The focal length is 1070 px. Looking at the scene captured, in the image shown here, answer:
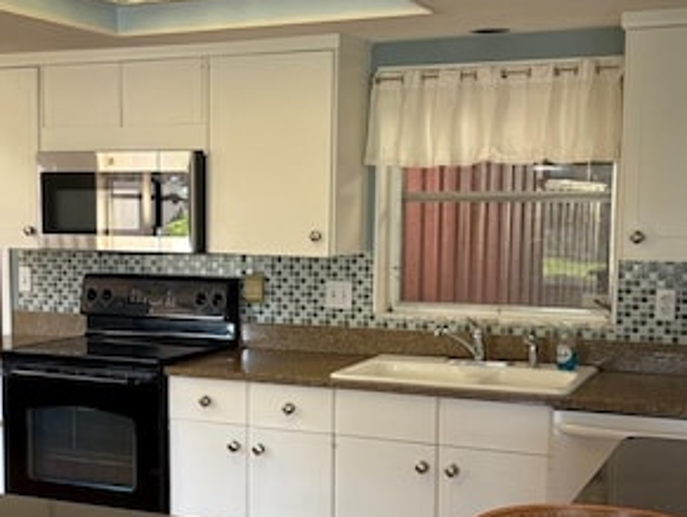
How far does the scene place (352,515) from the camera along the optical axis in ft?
12.1

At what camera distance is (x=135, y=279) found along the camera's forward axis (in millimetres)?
4641

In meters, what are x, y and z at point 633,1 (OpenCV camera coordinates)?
(0.89, -0.78, 3.41)

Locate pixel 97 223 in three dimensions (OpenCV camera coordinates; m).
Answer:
(-0.99, -0.14, 4.30)

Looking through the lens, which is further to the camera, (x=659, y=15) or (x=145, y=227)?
(x=145, y=227)

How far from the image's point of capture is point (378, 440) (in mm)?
3657

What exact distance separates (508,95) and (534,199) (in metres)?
0.41

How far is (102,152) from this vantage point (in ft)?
14.1

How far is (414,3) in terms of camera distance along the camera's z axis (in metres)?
3.44

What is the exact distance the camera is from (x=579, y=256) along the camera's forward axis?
13.5 ft

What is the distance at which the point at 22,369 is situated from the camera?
410 cm

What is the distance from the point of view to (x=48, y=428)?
408 cm

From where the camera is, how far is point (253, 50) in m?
4.07

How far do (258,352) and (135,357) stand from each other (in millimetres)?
581

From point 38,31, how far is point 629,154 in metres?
2.10

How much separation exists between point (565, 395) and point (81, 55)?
7.62 feet

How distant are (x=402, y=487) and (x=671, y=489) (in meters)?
1.62

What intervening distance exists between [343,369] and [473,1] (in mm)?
1389

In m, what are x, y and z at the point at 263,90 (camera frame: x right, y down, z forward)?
(-0.30, -0.63, 4.08)
